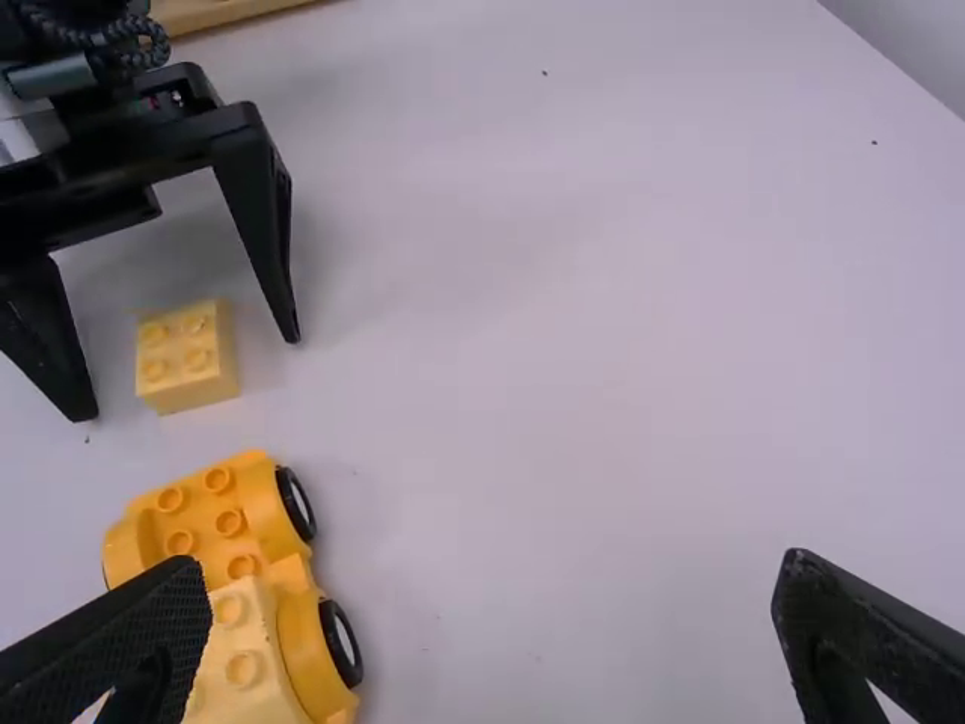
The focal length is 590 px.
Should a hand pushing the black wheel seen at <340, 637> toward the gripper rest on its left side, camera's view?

Yes.

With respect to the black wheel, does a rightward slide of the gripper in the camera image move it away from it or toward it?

Away from it.

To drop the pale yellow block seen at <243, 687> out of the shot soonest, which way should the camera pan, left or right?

Right.

